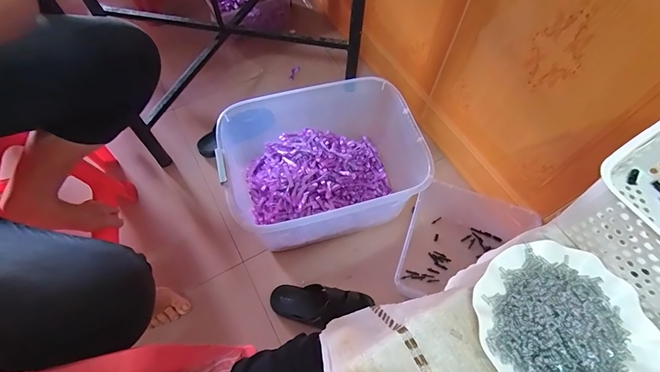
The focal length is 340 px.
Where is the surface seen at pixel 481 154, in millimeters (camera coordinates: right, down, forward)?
(404, -83, 905)

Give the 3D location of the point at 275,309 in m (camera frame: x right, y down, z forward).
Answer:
(-0.135, 0.306, 0.842)

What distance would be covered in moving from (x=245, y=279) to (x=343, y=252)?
0.27 m

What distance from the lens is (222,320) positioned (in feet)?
2.77

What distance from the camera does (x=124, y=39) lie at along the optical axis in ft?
1.76

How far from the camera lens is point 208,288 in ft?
2.86

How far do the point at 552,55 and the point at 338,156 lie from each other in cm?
53.4

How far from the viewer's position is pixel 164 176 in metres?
1.04

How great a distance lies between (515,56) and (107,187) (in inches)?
41.48

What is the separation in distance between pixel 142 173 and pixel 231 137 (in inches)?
11.49

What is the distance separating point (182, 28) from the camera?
1064 mm

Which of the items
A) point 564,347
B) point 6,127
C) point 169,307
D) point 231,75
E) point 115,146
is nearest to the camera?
point 564,347

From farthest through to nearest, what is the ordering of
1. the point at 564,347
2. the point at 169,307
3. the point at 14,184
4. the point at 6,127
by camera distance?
the point at 169,307 > the point at 14,184 > the point at 6,127 > the point at 564,347

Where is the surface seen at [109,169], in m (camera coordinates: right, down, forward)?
(-0.639, -0.047, 0.981)

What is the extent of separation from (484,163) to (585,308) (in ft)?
2.01

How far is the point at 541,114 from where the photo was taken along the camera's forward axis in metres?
0.74

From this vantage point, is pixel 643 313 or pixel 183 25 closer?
pixel 643 313

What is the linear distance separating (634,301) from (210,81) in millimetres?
1221

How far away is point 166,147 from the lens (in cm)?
111.4

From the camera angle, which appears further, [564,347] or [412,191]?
[412,191]

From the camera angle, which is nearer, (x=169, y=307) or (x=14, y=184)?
(x=14, y=184)

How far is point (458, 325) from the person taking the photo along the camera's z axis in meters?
0.38

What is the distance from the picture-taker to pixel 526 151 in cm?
79.3
